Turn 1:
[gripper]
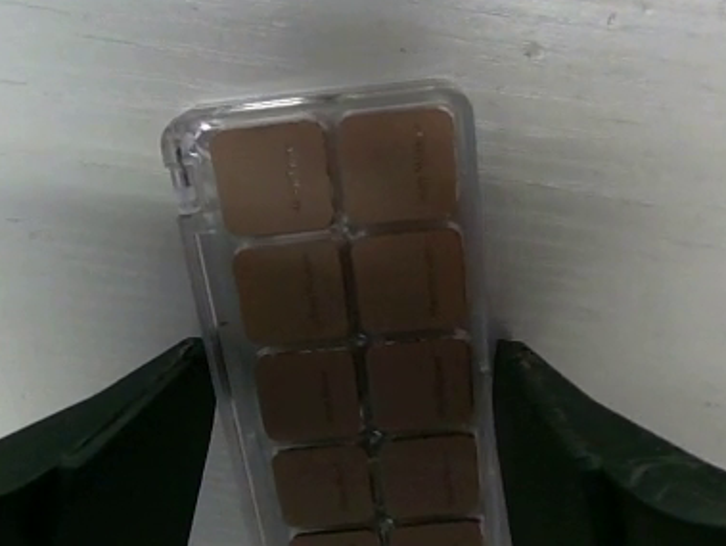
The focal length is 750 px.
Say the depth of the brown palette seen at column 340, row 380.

~6in.

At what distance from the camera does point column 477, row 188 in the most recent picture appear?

~5in.

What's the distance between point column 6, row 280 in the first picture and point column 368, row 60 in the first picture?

~3in.

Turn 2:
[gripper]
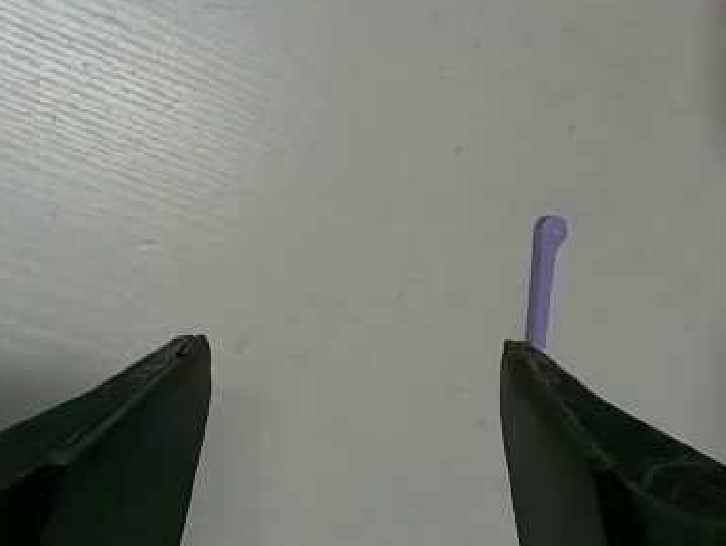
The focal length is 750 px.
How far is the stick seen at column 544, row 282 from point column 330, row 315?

~4in.

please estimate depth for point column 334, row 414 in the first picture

~6in.

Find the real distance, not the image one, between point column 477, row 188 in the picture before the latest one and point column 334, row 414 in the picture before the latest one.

~2in.

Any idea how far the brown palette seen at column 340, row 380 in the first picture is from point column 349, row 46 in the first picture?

~2in.

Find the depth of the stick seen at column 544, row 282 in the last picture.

~14in.

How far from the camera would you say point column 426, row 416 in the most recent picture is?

~13in.

